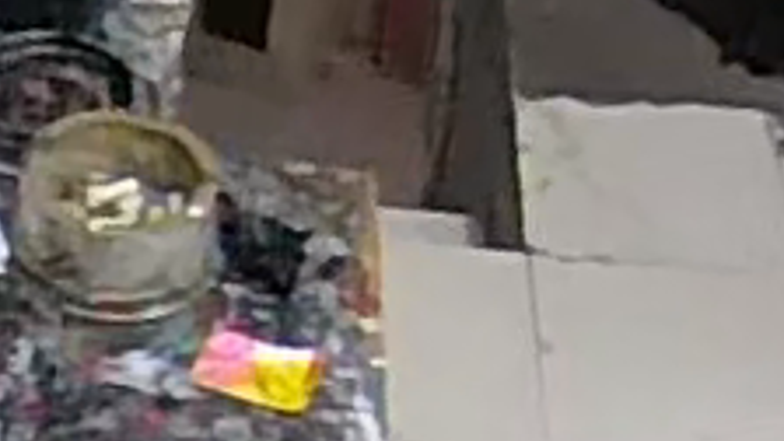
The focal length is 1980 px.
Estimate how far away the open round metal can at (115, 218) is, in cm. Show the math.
Opposite edges: (115, 110), (115, 326)
Real size ~ 10.3 cm
Size in the image = 326 - 110 = 216 px
Distance = focal length * real size / size in the image = 1980 * 10.3 / 216 = 94.4 cm
